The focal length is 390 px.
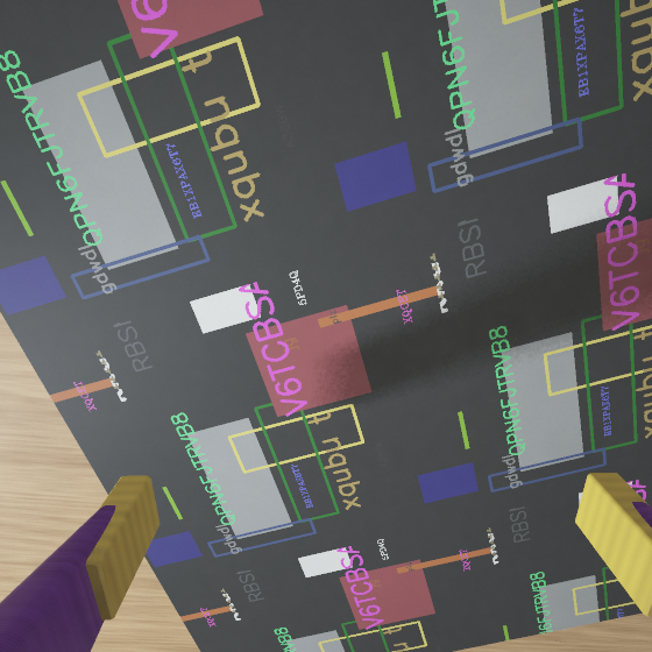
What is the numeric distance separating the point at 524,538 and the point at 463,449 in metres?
0.04

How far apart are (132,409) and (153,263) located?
4.4cm

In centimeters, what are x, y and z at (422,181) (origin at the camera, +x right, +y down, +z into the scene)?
(2.3, -3.5, 9.5)

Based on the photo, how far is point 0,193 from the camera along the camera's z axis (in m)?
0.10

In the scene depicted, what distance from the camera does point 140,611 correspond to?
0.583ft

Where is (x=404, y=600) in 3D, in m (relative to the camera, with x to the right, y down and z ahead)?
(0.028, 0.098, 0.140)

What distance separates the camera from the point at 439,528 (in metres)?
0.13

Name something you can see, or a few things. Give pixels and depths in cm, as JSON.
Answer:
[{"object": "box", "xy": [342, 298], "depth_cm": 10.4}]

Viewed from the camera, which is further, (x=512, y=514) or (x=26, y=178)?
(x=512, y=514)

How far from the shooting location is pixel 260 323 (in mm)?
106

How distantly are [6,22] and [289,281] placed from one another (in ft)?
0.27

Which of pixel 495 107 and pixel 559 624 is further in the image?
pixel 559 624

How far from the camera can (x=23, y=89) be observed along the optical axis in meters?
0.09

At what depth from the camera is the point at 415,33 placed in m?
0.09

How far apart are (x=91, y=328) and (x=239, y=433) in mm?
50

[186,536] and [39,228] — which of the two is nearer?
[39,228]

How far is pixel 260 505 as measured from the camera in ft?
0.41

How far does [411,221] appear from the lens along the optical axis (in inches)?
3.85
